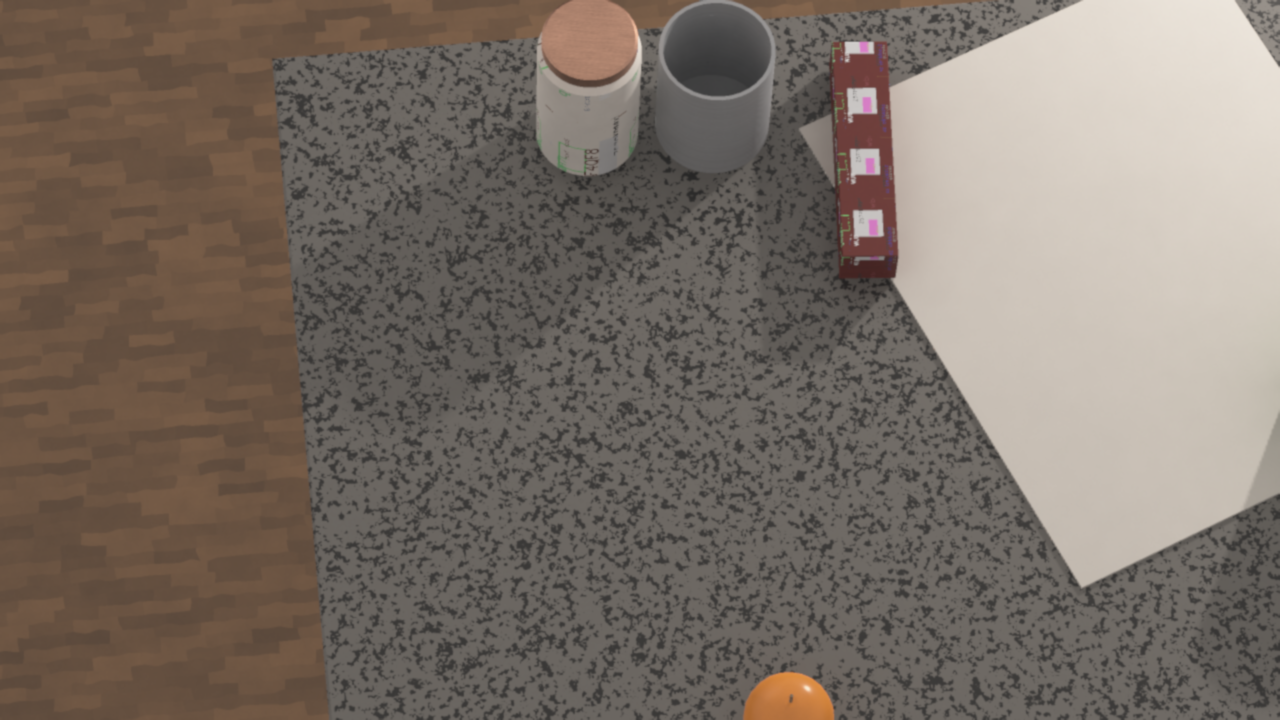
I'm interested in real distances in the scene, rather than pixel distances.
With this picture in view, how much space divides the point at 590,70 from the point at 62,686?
1.07 m

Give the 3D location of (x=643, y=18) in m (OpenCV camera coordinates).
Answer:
(0.003, -0.327, 4.900)

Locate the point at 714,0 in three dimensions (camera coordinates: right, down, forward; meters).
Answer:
(0.056, -0.268, 3.822)

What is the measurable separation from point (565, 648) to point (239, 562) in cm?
98.0

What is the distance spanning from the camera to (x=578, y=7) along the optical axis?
12.385ft

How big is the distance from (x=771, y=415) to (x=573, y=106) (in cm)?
27.1

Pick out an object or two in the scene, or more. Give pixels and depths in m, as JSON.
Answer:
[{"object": "jar", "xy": [588, 87], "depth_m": 3.759}, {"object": "mug", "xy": [714, 85], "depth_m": 3.912}]

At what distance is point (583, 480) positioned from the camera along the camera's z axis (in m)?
3.76

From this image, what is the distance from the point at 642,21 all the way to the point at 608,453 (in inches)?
46.95

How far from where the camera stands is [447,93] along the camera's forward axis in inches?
153.86

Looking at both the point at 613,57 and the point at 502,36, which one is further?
the point at 502,36

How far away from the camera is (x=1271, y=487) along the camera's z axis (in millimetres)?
3770

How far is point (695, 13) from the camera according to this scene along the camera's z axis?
12.562ft

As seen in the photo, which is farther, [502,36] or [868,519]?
[502,36]

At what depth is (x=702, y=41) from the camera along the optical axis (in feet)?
12.70

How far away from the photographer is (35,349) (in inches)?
185.95

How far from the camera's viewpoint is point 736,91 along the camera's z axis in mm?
3910
